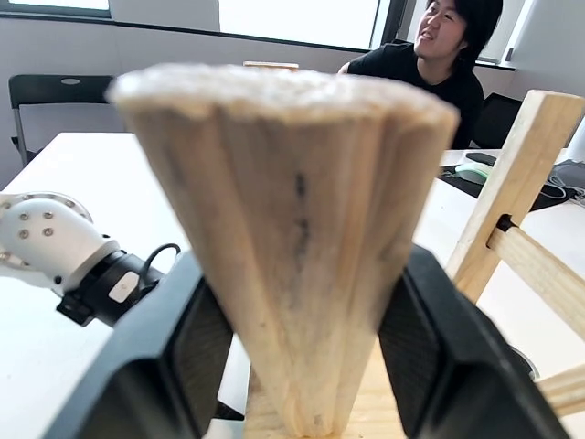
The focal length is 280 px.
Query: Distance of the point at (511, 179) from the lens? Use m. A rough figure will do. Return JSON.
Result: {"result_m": 0.17}
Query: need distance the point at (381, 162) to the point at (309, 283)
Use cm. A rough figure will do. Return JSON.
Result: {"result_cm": 3}
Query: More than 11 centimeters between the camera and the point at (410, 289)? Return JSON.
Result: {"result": false}
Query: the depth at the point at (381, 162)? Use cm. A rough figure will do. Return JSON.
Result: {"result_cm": 5}
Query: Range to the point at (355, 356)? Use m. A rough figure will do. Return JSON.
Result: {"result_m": 0.09}
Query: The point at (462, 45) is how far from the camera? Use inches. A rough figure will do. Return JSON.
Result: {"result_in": 34}
